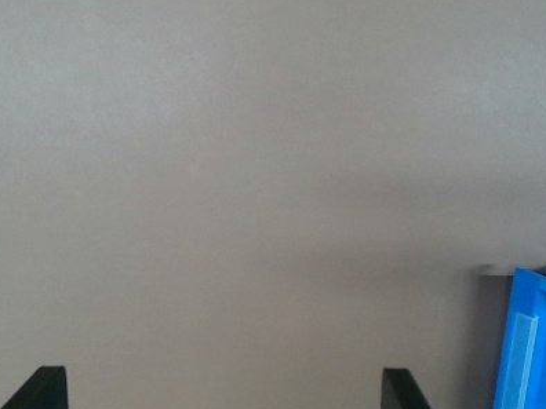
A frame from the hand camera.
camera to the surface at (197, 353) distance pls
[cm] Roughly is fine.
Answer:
65 centimetres
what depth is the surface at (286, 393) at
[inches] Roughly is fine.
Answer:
26 inches
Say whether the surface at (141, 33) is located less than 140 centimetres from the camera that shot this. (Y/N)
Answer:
Y
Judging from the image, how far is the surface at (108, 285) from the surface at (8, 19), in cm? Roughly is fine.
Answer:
32 centimetres
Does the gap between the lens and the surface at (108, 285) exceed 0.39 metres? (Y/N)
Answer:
Y
